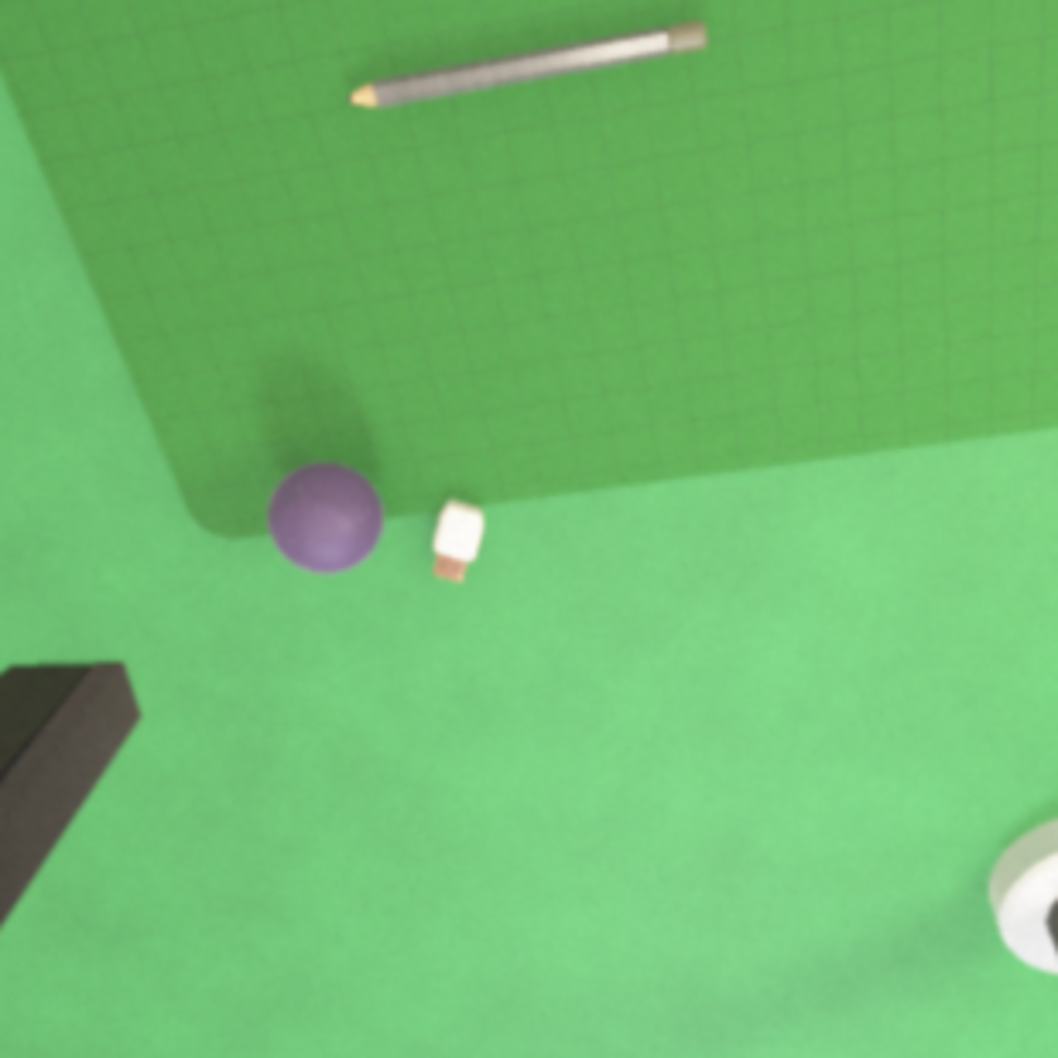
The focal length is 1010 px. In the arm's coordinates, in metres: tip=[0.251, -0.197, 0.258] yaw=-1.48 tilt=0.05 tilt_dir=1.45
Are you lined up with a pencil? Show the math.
Pencil: pixel (532, 63)
Spot straight below the gripper: (672, 167)
Error right in the picture ≈ -0.044 m
Error up in the picture ≈ 0.032 m
Picture right, in the arm's axes = (cos(yaw), sin(yaw)) = (cos(-1.48), sin(-1.48)) = (0.091, -0.996)
Picture up, in the arm's axes = (-sin(yaw), cos(yaw)) = (0.996, 0.091)
Move = error right × picture right + error up × picture up = -0.044 × (0.091, -0.996) + 0.032 × (0.996, 0.091) = (0.028, 0.047) m
Goal = tip + move = (0.251, -0.197) + (0.028, 0.047) = (0.279, -0.150) m
Length of the move = √(0.028² + 0.047²) = 0.055 m
Lined up (within 0.02 m)? 0.055 ≥ 0.02, so no
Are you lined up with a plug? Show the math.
Plug: pixel (457, 539)
Spot straight below the gripper: (672, 167)
Error right in the picture ≈ -0.087 m
Error up in the picture ≈ -0.139 m
Picture right, in the arm's axes = (cos(yaw), sin(yaw)) = (cos(-1.48), sin(-1.48)) = (0.091, -0.996)
Picture up, in the arm's axes = (-sin(yaw), cos(yaw)) = (0.996, 0.091)
Move = error right × picture right + error up × picture up = -0.087 × (0.091, -0.996) + (-0.139) × (0.996, 0.091) = (-0.146, 0.074) m
Goal = tip + move = (0.251, -0.197) + (-0.146, 0.074) = (0.105, -0.123) m
Length of the move = √((-0.146)² + 0.074²) = 0.164 m
Lined up (within 0.02 m)? 0.164 ≥ 0.02, so no
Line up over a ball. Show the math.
Ball: pixel (323, 518)
Spot straight below the gripper: (672, 167)
Error right in the picture ≈ -0.126 m
Error up in the picture ≈ -0.113 m
Picture right, in the arm's axes = (cos(yaw), sin(yaw)) = (cos(-1.48), sin(-1.48)) = (0.091, -0.996)
Picture up, in the arm's axes = (-sin(yaw), cos(yaw)) = (0.996, 0.091)
Move = error right × picture right + error up × picture up = -0.126 × (0.091, -0.996) + (-0.113) × (0.996, 0.091) = (-0.124, 0.115) m
Goal = tip + move = (0.251, -0.197) + (-0.124, 0.115) = (0.127, -0.082) m
Length of the move = √((-0.124)² + 0.115²) = 0.169 m
Lined up before moving (within 0.02 m)? 0.169 ≥ 0.02, so no
